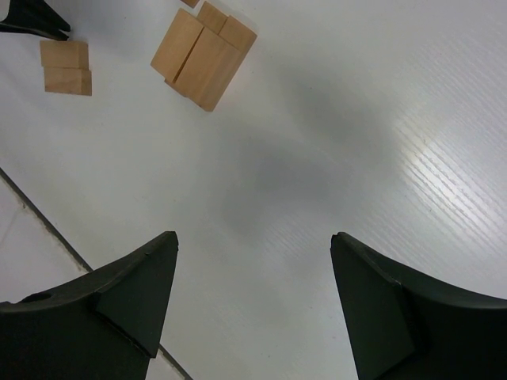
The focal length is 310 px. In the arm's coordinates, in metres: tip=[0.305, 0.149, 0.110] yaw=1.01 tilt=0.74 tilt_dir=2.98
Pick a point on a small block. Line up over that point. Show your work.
Small block: pixel (62, 81)
Spot straight below the gripper: (303, 192)
Offset right in the picture ≈ -0.245 m
Offset up in the picture ≈ 0.104 m
Picture right, in the arm's axes = (cos(yaw), sin(yaw)) = (cos(1.01), sin(1.01)) = (0.532, 0.847)
Picture up, in the arm's axes = (-sin(yaw), cos(yaw)) = (-0.847, 0.532)
Move = offset right × picture right + offset up × picture up = -0.245 × (0.532, 0.847) + 0.104 × (-0.847, 0.532) = (-0.218, -0.152) m
New position = tip + move = (0.305, 0.149) + (-0.218, -0.152) = (0.087, -0.003) m
Length of the move = √((-0.218)² + (-0.152)²) = 0.266 m
Lined up before moving (within 0.02 m)? 0.266 ≥ 0.02, so no
